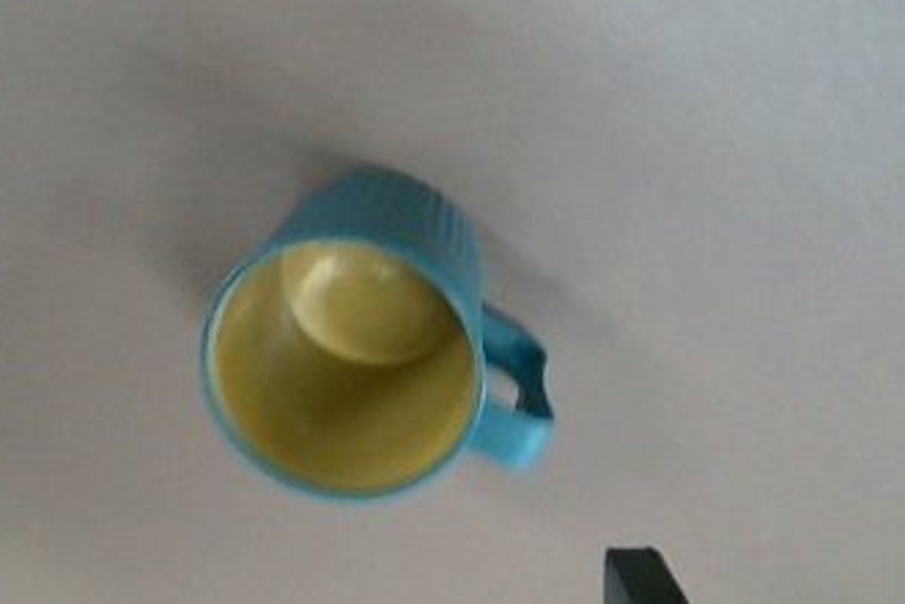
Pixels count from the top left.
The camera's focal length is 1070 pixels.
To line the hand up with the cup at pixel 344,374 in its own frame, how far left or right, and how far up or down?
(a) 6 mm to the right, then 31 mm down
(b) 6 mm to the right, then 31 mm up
(a) 6 mm to the right, then 31 mm down
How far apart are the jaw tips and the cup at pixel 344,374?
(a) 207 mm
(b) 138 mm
(a) 207 mm
